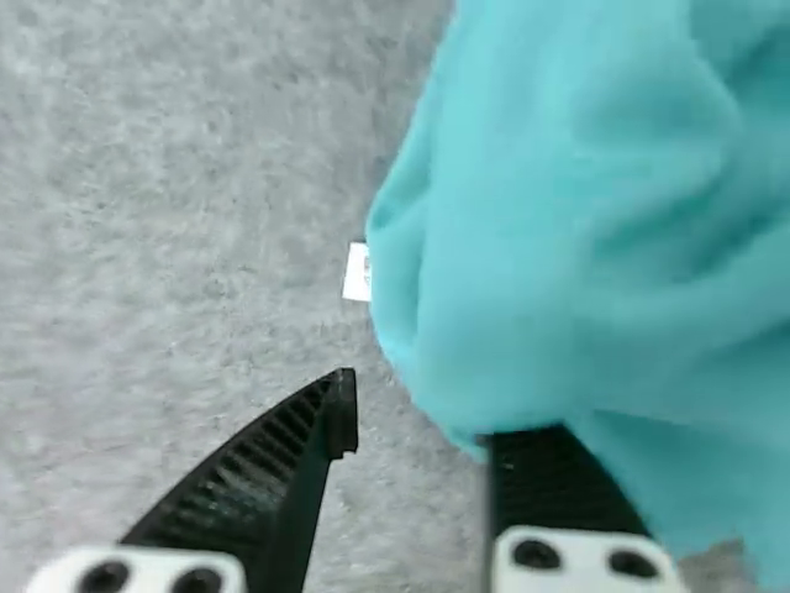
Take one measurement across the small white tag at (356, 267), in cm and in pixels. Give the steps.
Actual size: about 1.6 cm
Opposite edges: (356, 242), (356, 300)
Apparent size = 300 - 242 = 58 px
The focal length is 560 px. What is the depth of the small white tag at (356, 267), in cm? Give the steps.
Distance from the camera = focal length * actual size / apparent size = 560 * 1.6 / 58 = 15.4 cm
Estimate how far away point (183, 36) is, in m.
0.128
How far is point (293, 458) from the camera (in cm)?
10.0
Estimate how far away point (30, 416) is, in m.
0.164
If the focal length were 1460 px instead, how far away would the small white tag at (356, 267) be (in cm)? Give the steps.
Distance from the camera = focal length * actual size / apparent size = 1460 * 1.6 / 58 = 40.3 cm
